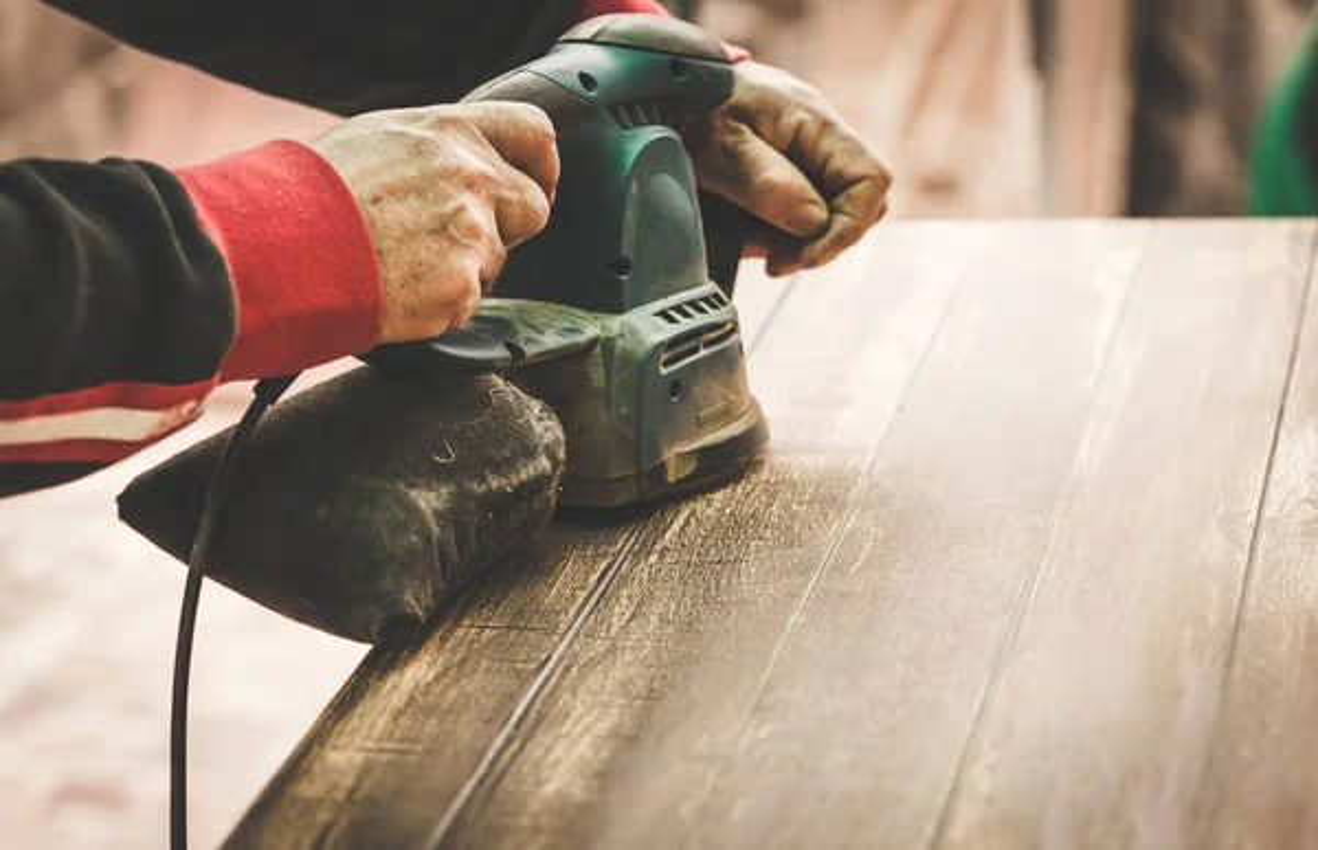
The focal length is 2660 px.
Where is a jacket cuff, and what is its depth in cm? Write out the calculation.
Location: (288, 258)
Edge pixels: (255, 148), (321, 363)
Size in the image = √((321 − 255)² + (363 − 148)²) = 225 px
Physical size ≈ 8.0 cm
Depth = focal length × physical size ÷ size in the image = 2660 × 8.0 ÷ 225 = 94.6 cm
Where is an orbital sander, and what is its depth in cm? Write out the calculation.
Location: (501, 381)
Edge pixels: (264, 605), (730, 91)
Size in the image = √((730 − 264)² + (605 − 91)²) = 694 px
Physical size ≈ 27.8 cm
Depth = focal length × physical size ÷ size in the image = 2660 × 27.8 ÷ 694 = 106.6 cm
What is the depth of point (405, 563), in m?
0.979
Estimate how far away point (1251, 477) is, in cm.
109.4
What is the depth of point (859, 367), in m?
1.253
